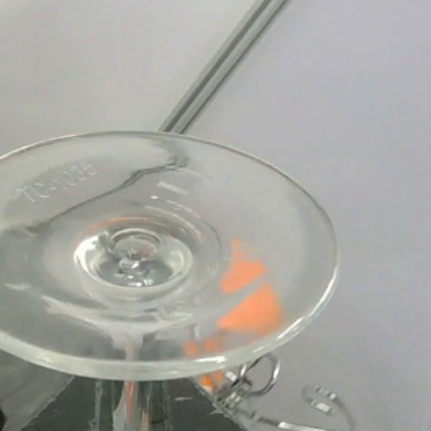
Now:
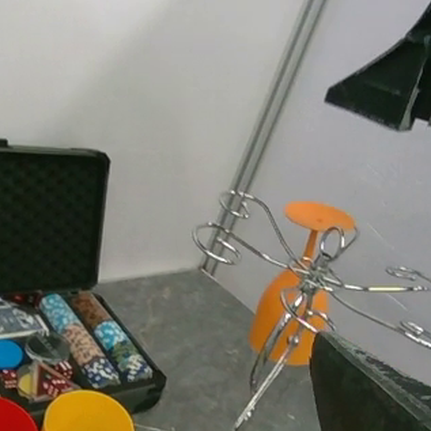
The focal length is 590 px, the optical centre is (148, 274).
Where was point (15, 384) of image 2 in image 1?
out of view
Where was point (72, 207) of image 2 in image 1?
out of view
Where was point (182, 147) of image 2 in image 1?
[87, 118]
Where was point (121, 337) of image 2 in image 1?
out of view
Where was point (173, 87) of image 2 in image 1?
[94, 46]
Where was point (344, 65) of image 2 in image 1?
[293, 78]
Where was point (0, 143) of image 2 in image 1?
out of view
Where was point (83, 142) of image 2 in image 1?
out of view
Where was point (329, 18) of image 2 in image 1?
[292, 15]
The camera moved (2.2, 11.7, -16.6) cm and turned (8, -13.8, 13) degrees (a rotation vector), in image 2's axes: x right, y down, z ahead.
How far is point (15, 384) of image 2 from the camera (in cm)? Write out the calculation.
In image 1: out of view, so can't triangulate
Depth ≈ 69.2 cm
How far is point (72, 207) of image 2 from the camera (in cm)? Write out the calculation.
In image 1: out of view, so can't triangulate
Depth ≈ 84.0 cm
